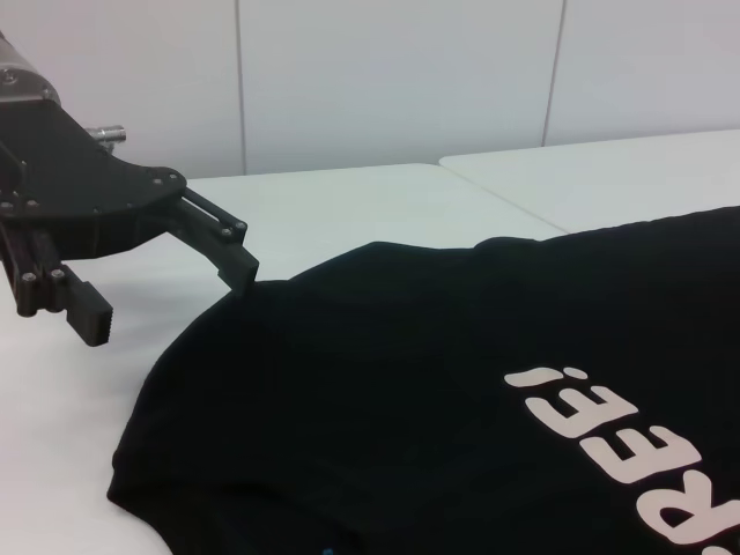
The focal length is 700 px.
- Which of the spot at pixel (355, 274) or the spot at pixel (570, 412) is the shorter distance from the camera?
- the spot at pixel (570, 412)
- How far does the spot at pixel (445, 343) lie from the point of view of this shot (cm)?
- 42.2 cm
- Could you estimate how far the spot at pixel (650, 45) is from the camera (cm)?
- 92.9 cm
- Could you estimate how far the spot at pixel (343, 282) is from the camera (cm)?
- 48.8 cm
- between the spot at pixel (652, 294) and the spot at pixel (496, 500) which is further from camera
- the spot at pixel (652, 294)
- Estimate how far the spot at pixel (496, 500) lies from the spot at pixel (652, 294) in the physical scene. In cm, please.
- 25.7 cm
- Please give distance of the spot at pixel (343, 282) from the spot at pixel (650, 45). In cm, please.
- 66.1 cm
